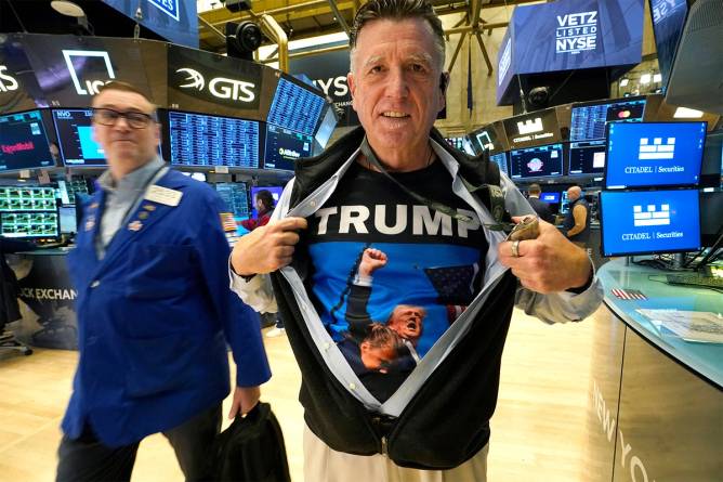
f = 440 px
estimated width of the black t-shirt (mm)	471
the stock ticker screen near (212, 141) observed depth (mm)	3531
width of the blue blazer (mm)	476
